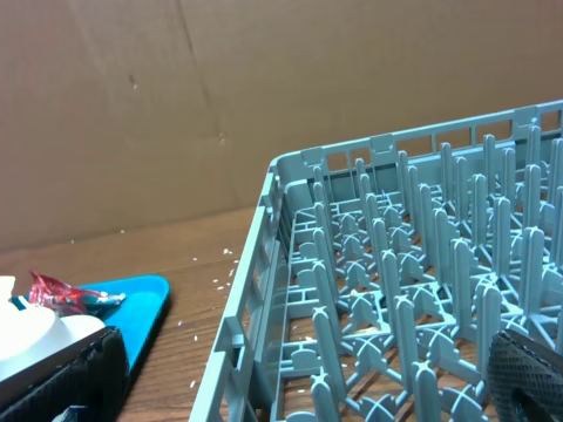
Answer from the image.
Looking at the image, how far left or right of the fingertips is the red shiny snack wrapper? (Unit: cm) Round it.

28 centimetres to the left

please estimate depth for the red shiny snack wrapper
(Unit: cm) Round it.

42 centimetres

